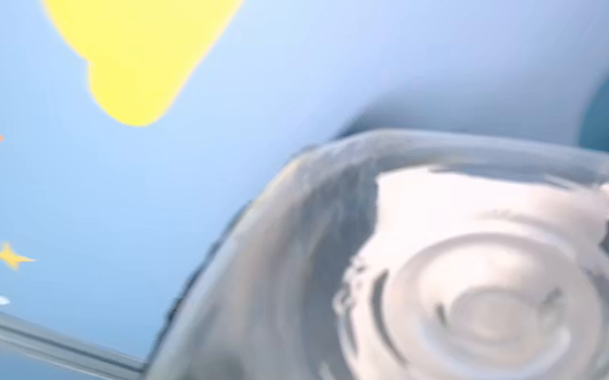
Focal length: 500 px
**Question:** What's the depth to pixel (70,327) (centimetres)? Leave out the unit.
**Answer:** 88.4

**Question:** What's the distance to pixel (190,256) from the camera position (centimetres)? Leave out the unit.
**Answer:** 72.5

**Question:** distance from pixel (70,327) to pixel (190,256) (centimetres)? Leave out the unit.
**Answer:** 28.6

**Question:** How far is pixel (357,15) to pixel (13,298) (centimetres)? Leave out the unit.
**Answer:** 66.0

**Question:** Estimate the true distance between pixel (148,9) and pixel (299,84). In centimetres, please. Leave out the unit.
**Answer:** 13.9

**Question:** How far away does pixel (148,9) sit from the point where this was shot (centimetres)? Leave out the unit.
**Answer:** 49.8

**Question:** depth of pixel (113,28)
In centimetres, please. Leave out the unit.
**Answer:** 51.5

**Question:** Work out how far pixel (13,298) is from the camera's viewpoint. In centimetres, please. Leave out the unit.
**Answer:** 84.0

